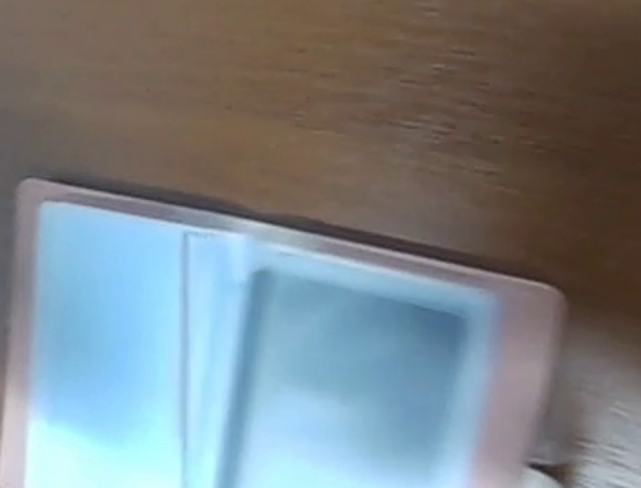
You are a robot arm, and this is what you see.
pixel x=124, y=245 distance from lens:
21cm
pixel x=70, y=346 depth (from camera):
22cm
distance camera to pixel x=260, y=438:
19cm
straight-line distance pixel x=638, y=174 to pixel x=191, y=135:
11cm
